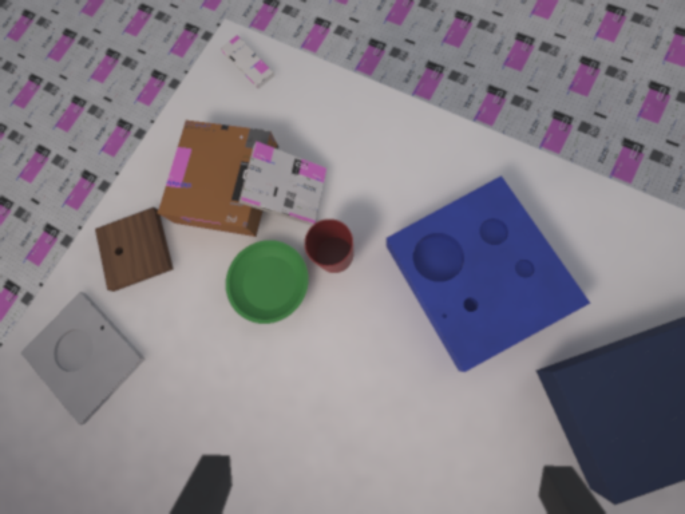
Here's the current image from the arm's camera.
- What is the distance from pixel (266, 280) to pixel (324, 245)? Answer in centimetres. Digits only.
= 7
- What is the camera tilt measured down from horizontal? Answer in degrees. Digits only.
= 75
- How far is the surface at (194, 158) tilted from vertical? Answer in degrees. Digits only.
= 90
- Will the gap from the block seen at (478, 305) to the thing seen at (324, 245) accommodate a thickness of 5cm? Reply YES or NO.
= NO.
